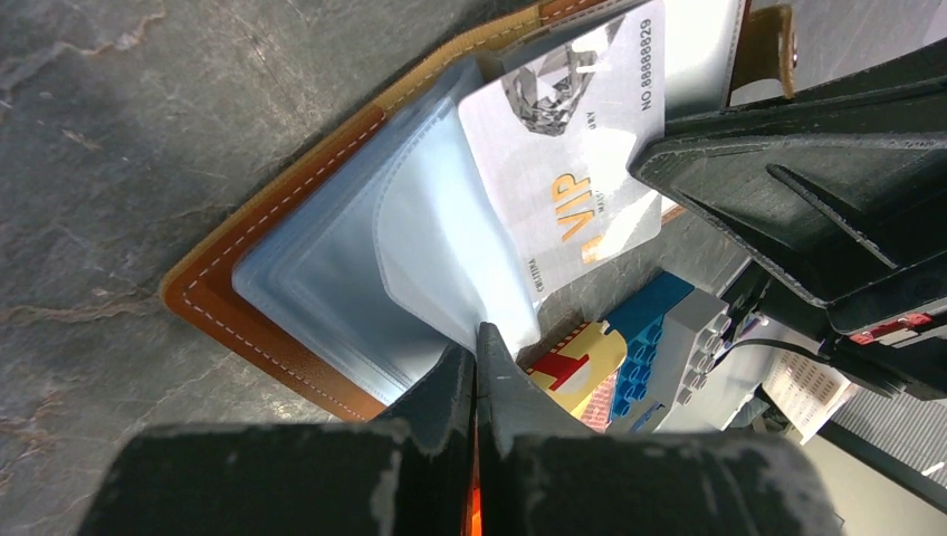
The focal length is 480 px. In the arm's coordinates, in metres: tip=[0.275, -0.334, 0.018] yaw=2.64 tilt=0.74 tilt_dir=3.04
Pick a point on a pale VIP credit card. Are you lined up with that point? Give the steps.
Pale VIP credit card: pixel (561, 120)
Spot straight below the gripper: (450, 310)
Gap right in the picture ≈ 0.023 m
Gap up in the picture ≈ 0.063 m
Picture right, in the arm's axes = (cos(yaw), sin(yaw)) = (cos(2.64), sin(2.64)) = (-0.877, 0.481)
Picture up, in the arm's axes = (-sin(yaw), cos(yaw)) = (-0.481, -0.877)
Move = gap right × picture right + gap up × picture up = 0.023 × (-0.877, 0.481) + 0.063 × (-0.481, -0.877) = (-0.050, -0.044) m
Target = tip + move = (0.275, -0.334) + (-0.050, -0.044) = (0.225, -0.378) m
Distance to move = √((-0.050)² + (-0.044)²) = 0.067 m
Lined up (within 0.02 m)? 0.067 ≥ 0.02, so no
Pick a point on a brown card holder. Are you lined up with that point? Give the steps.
Brown card holder: pixel (199, 295)
Spot straight below the gripper: (450, 310)
Gap right in the picture ≈ -0.064 m
Gap up in the picture ≈ 0.044 m
Picture right, in the arm's axes = (cos(yaw), sin(yaw)) = (cos(2.64), sin(2.64)) = (-0.877, 0.481)
Picture up, in the arm's axes = (-sin(yaw), cos(yaw)) = (-0.481, -0.877)
Move = gap right × picture right + gap up × picture up = -0.064 × (-0.877, 0.481) + 0.044 × (-0.481, -0.877) = (0.035, -0.069) m
Target = tip + move = (0.275, -0.334) + (0.035, -0.069) = (0.310, -0.403) m
Distance to move = √(0.035² + (-0.069)²) = 0.077 m
Lined up (within 0.02 m)? 0.077 ≥ 0.02, so no
